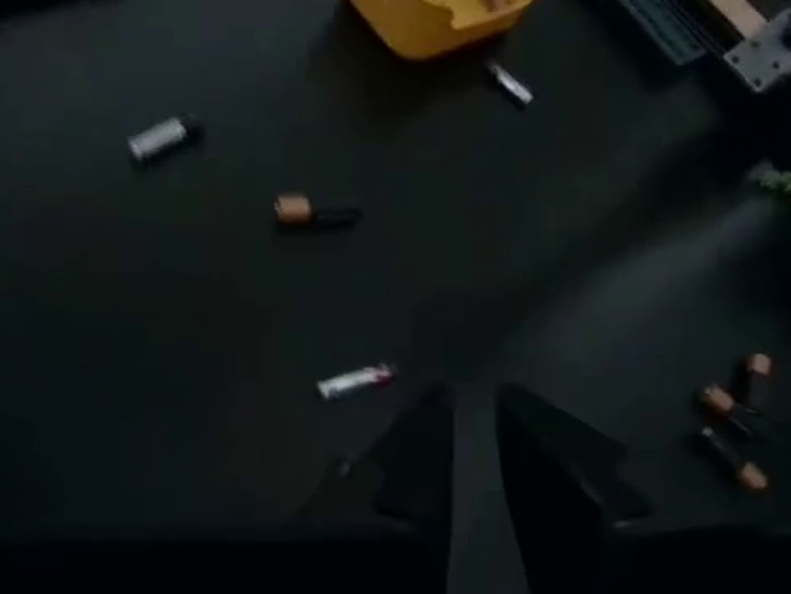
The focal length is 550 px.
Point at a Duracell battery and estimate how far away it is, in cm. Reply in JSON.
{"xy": [749, 475], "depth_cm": 35.6}
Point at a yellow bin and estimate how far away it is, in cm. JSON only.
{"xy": [424, 26], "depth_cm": 37.5}
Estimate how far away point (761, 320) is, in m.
0.438
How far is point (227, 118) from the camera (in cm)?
33.9
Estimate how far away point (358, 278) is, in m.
0.328
